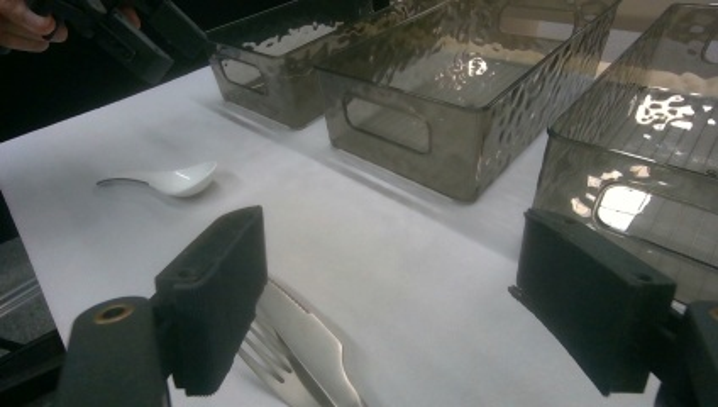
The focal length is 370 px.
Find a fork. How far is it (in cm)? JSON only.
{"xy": [270, 360], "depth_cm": 19.3}
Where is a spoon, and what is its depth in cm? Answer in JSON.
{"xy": [180, 182], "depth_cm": 31.5}
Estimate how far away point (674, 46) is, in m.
0.33
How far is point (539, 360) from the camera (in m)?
0.18
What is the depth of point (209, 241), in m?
0.08
